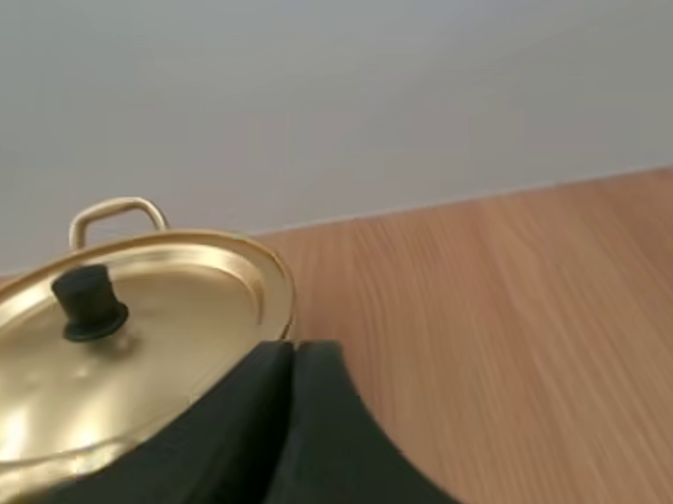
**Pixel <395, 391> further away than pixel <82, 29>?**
No

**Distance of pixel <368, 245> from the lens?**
18.7 inches

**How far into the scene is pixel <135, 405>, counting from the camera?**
10.2 inches

